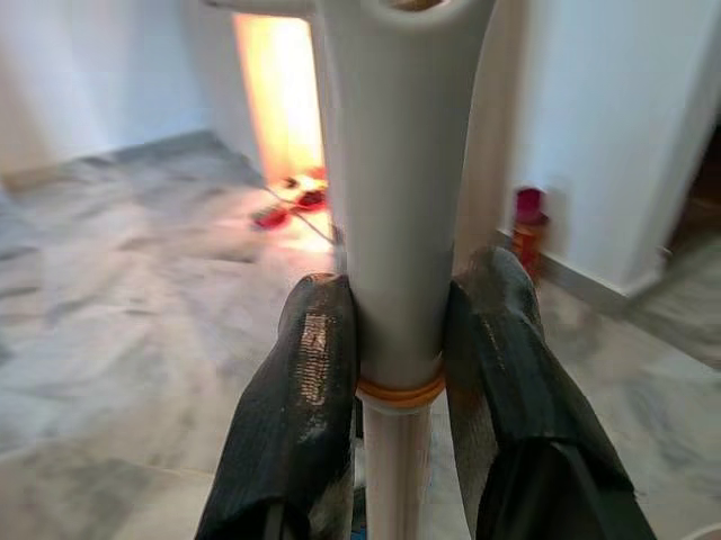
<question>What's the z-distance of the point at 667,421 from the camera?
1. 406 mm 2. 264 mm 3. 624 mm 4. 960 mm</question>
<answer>4</answer>
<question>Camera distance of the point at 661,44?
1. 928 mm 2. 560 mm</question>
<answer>1</answer>
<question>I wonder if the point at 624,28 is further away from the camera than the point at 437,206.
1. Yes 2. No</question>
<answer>1</answer>
